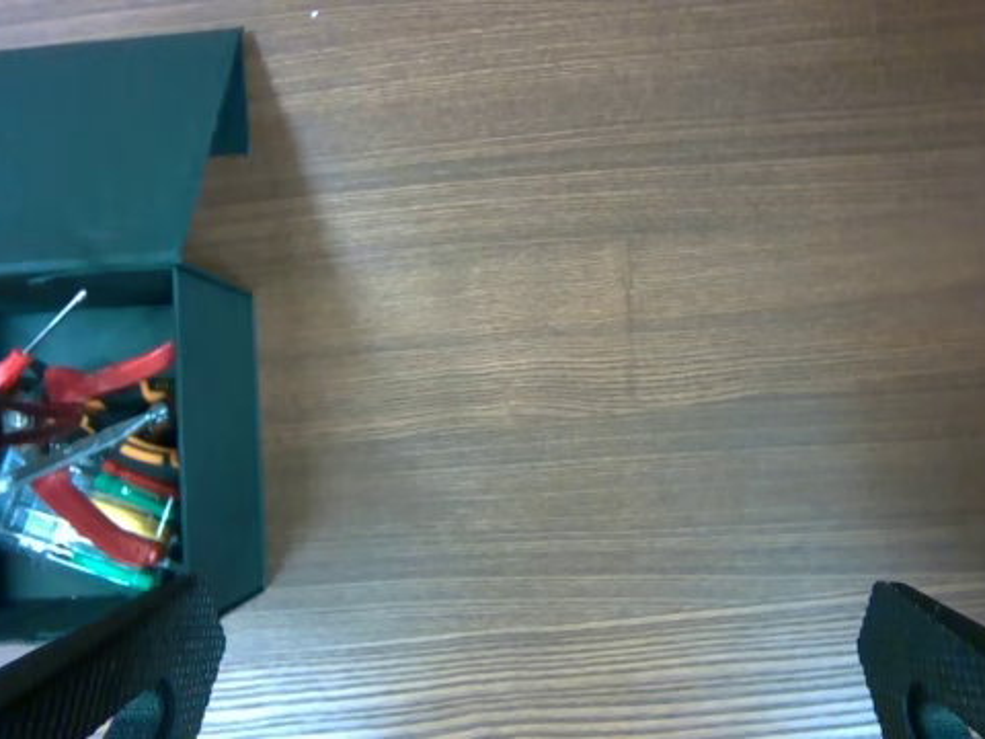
In order to align with the lid, should the arm translate left or right? Answer in a sentence. Answer: With respect to the fingers, the lid is located on the left.
In order to align with the screwdriver, should the arm translate left or right? Answer in a sentence. Answer: With respect to the fingers, the screwdriver is located on the left.
In this wrist-cam shot, should you move up or down to point straight at the lid? Answer in a sentence. Answer: To be aimed dead at the lid, I should move in my camera view up.
How far is the screwdriver from me, looking through this camera in centimeters? A rough figure will do. Answer in a sentence. Answer: From the lens, the screwdriver is about 36 cm away.
